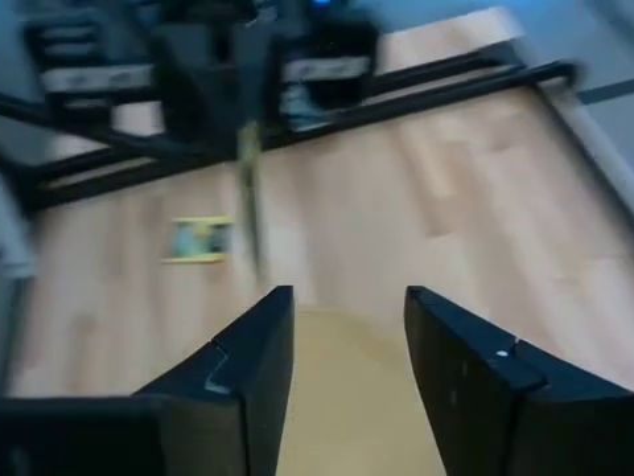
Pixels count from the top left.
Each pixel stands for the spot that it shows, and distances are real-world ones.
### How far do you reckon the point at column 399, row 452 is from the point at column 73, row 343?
391 mm

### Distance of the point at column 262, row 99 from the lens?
198 mm

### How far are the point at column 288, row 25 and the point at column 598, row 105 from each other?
1783 mm

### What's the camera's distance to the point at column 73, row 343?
510 mm

